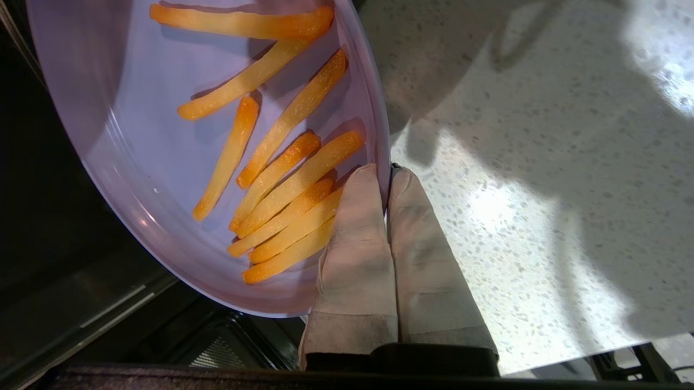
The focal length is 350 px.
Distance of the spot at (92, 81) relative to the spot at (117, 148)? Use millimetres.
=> Around 35 millimetres.
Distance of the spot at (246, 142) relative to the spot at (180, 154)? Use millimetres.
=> Around 45 millimetres.
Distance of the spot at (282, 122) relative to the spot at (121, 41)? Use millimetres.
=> Around 93 millimetres.
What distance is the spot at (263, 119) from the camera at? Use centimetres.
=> The depth is 16.0 centimetres.
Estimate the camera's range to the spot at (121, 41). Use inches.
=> The depth is 6.6 inches.
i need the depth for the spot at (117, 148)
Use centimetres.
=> The camera is 18.8 centimetres from the spot at (117, 148).
